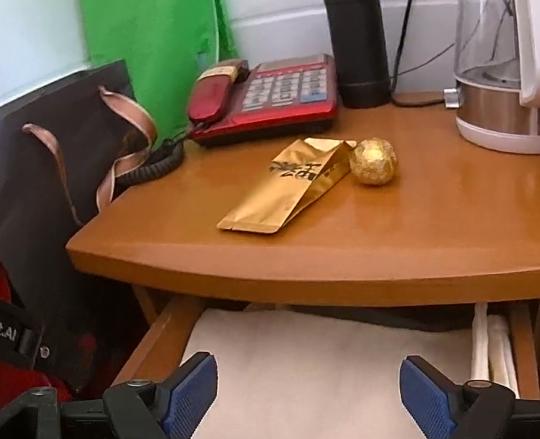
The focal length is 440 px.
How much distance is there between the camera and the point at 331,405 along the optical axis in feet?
1.141

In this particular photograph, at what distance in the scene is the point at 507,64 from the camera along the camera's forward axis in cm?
35.2

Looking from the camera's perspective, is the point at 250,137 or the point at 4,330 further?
the point at 250,137

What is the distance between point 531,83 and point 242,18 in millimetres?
501

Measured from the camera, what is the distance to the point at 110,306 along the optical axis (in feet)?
1.599

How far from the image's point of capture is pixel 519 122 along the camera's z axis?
1.135 ft

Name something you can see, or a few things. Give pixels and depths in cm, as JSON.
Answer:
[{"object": "black flask", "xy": [356, 33], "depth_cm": 52.0}, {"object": "drawer", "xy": [150, 343], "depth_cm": 36.8}, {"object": "packet", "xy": [287, 188], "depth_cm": 34.3}]

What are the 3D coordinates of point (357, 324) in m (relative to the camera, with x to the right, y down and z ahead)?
(0.080, 0.095, 0.395)

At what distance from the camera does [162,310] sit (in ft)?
1.452

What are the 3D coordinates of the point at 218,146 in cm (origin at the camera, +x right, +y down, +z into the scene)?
(-6.2, -8.7, 52.9)

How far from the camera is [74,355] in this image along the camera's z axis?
17.13 inches

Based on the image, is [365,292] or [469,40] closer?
[365,292]

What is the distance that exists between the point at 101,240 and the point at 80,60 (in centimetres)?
54.3

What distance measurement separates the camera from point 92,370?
1.505 feet

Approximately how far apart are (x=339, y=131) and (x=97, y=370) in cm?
38.9

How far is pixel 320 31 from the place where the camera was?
25.25 inches

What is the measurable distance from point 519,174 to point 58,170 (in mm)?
425

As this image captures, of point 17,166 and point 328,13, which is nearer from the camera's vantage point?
point 17,166
